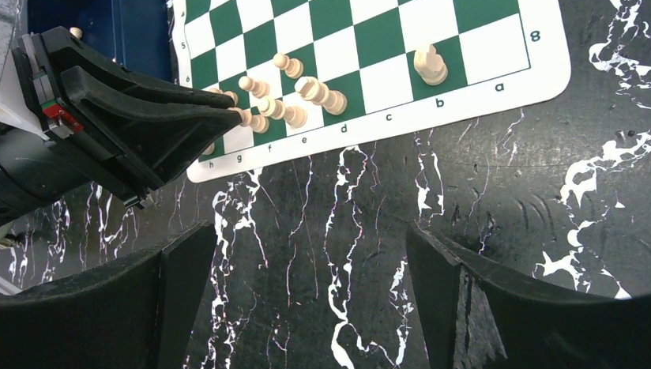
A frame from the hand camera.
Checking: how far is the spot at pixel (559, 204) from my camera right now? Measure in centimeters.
20.2 cm
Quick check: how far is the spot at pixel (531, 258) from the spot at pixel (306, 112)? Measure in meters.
0.195 m
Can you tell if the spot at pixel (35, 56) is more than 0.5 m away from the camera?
no
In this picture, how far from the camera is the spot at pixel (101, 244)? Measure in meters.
0.435 m
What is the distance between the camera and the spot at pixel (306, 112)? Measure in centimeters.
28.9 cm
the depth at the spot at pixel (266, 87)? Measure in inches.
12.0 in
